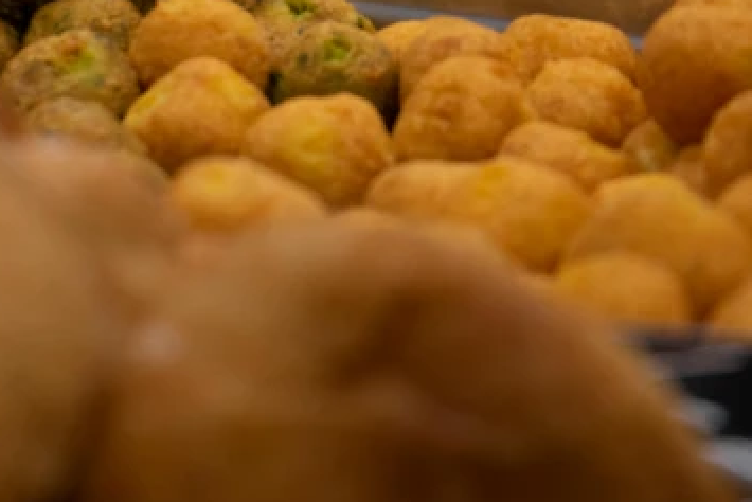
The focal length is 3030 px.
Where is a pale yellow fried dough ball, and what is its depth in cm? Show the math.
Position in the image: (492, 202)
Endpoints: (378, 181), (581, 223)
Size in pixels = √((581 − 378)² + (223 − 181)²) = 207 px
Actual size ≈ 4.8 cm
Depth = focal length × actual size / size in pixels = 3030 × 4.8 / 207 = 70.3 cm
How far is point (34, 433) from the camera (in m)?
0.529
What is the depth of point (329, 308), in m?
0.547
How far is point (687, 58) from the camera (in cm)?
75.4
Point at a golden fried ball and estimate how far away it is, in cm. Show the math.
Position in the image: (323, 145)
Endpoints: (248, 132), (390, 159)
Size in pixels = √((390 − 248)² + (159 − 132)²) = 145 px
Actual size ≈ 3.5 cm
Depth = focal length × actual size / size in pixels = 3030 × 3.5 / 145 = 73.1 cm
